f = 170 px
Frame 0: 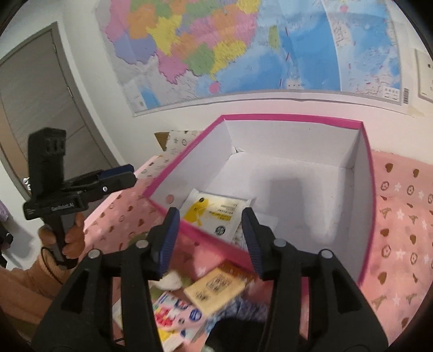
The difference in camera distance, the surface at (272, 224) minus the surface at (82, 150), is -87.9 cm.
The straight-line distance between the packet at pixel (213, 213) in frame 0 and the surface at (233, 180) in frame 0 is 10.2 cm.
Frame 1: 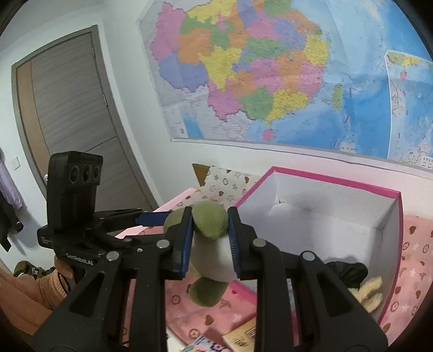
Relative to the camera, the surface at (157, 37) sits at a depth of 47.1 cm.
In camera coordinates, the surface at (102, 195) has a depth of 122.9 cm.
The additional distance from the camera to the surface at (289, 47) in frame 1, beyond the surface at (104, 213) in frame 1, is 3.2 cm.
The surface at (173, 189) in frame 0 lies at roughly 29.0 cm from the camera.
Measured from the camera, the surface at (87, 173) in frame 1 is 15.2 cm away.
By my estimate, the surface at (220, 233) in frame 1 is 10.2 cm from the camera.
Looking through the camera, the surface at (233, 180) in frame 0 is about 34.4 cm away.
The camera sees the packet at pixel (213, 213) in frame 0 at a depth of 26.6 cm.
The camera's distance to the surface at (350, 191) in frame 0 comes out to 20.9 cm.
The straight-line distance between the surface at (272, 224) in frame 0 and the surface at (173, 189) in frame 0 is 17.8 cm.
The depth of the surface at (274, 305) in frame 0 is 4.1 cm.
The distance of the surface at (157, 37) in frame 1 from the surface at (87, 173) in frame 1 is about 61.0 cm.
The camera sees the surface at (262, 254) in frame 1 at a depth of 6.9 cm.
